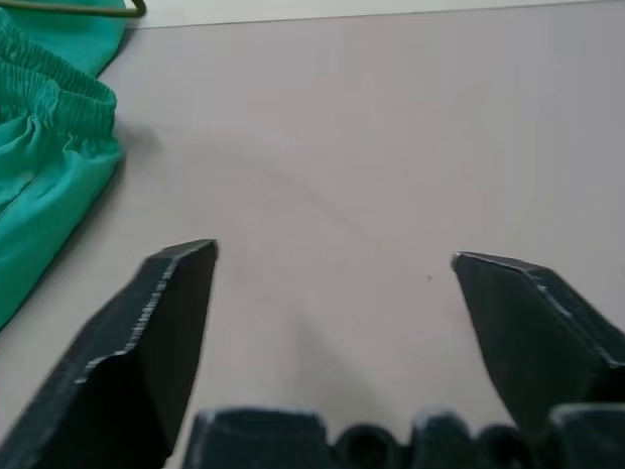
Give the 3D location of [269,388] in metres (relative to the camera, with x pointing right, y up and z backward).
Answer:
(-0.016, -0.057, -0.146)

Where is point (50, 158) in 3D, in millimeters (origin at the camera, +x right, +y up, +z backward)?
(-147, 43, -221)

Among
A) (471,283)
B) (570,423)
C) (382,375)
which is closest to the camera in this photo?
(570,423)

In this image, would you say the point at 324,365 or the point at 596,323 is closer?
the point at 596,323

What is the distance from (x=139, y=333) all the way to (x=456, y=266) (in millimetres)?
77

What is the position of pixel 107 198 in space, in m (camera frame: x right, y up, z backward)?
(-0.122, 0.022, -0.235)

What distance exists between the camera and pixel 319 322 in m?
0.161

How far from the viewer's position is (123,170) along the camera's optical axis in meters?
0.245

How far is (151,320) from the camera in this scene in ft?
0.200

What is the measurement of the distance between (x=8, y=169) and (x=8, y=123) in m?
0.034

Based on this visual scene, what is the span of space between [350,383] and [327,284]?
1.71 inches

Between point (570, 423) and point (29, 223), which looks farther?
point (29, 223)

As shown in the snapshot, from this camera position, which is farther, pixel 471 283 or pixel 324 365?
pixel 324 365

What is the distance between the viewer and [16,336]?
190 mm

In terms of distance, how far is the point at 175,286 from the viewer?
0.070 m

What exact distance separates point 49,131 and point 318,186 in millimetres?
154

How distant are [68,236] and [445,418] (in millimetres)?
214

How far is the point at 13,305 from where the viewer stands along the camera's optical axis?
189 millimetres

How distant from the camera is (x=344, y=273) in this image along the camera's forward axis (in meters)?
0.173

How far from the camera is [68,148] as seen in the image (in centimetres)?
22.2

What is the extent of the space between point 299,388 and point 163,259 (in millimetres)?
91

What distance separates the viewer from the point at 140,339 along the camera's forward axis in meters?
0.058

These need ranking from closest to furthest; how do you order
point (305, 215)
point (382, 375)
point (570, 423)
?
point (570, 423)
point (382, 375)
point (305, 215)
